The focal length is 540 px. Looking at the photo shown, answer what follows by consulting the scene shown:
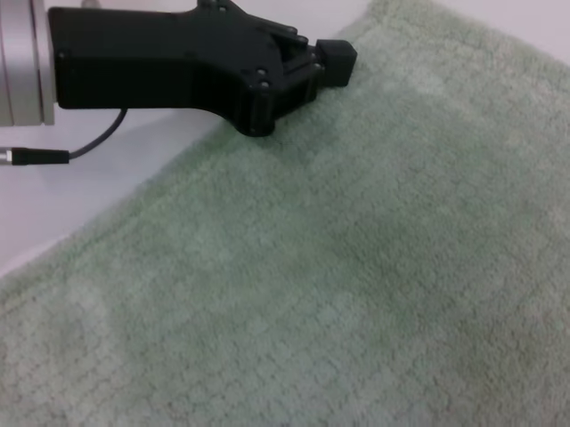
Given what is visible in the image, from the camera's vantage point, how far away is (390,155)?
0.268m

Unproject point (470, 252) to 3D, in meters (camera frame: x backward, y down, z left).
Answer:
(-0.233, 0.016, -0.077)

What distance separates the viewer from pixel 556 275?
221 mm

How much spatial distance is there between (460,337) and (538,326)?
0.097ft

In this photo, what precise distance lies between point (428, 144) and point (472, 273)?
7.1 centimetres

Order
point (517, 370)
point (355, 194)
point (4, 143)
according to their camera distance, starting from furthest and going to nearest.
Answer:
1. point (4, 143)
2. point (355, 194)
3. point (517, 370)

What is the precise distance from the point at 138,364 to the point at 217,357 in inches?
1.40

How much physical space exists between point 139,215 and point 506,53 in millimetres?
208

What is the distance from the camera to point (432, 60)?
29.4cm

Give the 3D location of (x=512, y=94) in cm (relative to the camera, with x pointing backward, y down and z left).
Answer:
(-27.3, -6.0, -11.1)

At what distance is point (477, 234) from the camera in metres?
0.237

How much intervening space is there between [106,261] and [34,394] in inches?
2.62

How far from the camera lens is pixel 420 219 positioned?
24.6 centimetres

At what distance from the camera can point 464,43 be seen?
11.52 inches

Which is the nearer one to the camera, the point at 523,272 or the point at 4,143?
the point at 523,272

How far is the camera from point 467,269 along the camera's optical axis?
230 mm

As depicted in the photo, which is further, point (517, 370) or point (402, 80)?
point (402, 80)

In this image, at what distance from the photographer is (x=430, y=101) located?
0.918 ft

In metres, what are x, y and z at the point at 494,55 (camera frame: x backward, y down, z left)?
(-0.284, -0.083, -0.106)

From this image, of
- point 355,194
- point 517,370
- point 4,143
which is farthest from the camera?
point 4,143

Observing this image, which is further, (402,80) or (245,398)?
(402,80)

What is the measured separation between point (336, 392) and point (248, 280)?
6.4 cm

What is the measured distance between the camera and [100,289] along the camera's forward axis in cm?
25.9
